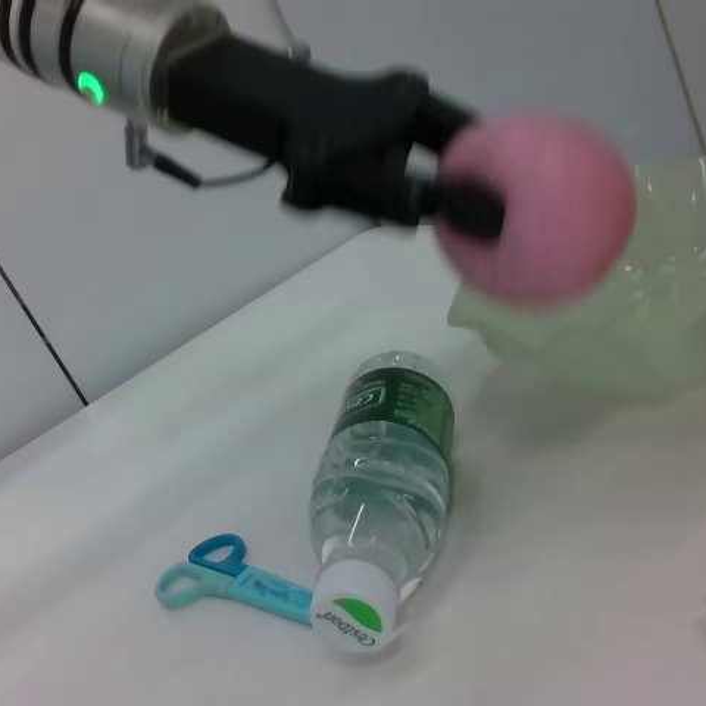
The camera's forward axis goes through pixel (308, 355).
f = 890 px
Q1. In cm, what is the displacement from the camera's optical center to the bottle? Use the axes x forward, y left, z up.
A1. 37.2, -3.1, -5.3

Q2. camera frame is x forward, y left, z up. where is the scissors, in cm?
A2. 43.8, 3.9, -11.0

